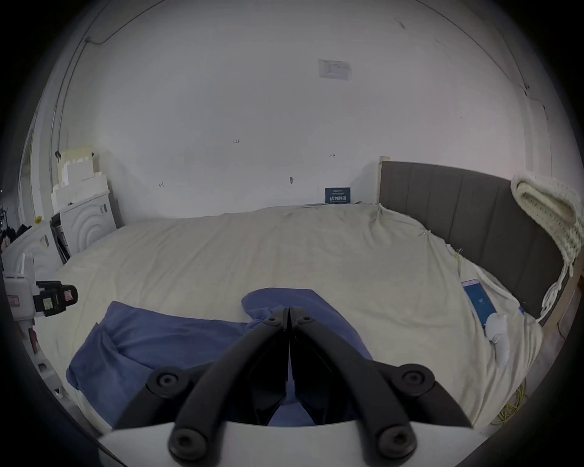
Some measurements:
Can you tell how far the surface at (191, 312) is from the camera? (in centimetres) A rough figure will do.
It's 32 cm away.

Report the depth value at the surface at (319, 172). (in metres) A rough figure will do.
About 1.07 m.

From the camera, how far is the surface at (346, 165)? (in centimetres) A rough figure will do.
Somewhere near 105 cm.

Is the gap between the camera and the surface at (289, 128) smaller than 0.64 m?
no

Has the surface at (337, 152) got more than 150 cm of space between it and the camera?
no

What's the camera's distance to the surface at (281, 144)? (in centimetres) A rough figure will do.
Its depth is about 99 cm.

